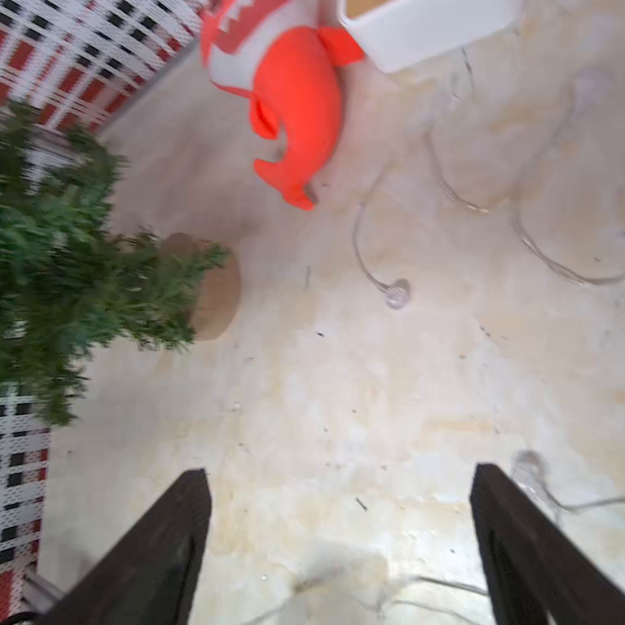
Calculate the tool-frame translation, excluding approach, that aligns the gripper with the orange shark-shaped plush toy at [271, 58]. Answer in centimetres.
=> left: 5.8 cm, up: 11.1 cm
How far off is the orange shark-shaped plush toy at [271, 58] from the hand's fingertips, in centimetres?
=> 32.4 cm
